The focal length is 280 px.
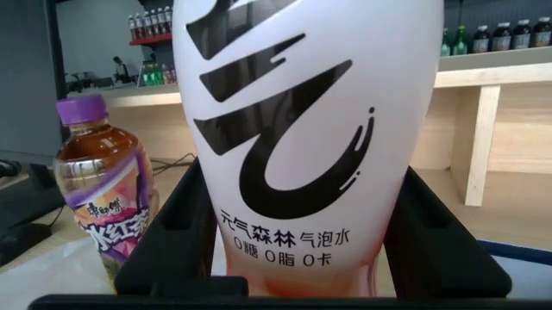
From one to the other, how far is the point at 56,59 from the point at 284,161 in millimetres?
479

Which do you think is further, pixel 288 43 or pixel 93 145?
pixel 93 145

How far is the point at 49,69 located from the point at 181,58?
466mm

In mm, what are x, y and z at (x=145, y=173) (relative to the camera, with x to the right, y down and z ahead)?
(-105, 14, 223)

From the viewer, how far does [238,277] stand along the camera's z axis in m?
0.063

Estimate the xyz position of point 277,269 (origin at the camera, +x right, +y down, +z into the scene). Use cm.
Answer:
(0.0, 3.3, 8.2)

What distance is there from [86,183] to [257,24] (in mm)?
200

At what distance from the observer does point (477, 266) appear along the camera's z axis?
6.7cm

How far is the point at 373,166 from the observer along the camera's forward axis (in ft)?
0.220

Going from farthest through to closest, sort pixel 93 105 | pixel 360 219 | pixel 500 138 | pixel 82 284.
pixel 500 138, pixel 82 284, pixel 93 105, pixel 360 219

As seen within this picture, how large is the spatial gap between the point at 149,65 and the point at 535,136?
6.707 ft

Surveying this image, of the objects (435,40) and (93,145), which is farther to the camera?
(93,145)

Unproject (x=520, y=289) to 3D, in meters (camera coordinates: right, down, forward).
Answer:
(0.168, 0.093, 0.198)

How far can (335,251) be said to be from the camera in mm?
79

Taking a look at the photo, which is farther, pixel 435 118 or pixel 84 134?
pixel 435 118

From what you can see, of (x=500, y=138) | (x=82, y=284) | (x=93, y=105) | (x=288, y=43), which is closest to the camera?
(x=288, y=43)

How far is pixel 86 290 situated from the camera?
272mm

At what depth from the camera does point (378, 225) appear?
0.267 feet

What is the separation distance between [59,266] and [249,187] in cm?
27.1

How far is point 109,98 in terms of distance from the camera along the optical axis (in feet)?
1.795

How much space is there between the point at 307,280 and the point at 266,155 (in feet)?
0.141

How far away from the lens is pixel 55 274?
24.5cm

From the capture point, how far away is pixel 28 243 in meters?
0.417
